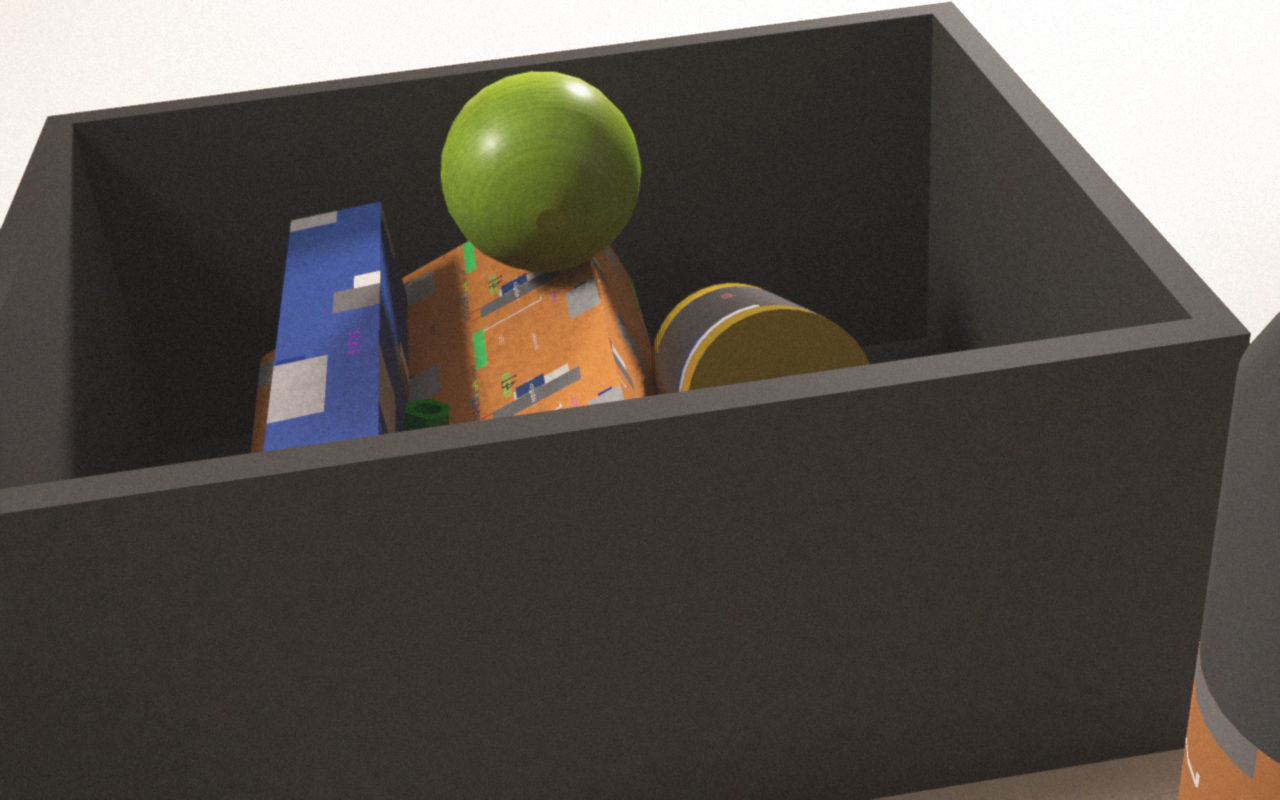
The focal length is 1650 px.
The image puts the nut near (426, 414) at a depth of 60.8 centimetres.
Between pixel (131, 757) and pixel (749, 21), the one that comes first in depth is pixel (131, 757).
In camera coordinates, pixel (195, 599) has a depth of 48.9 centimetres.
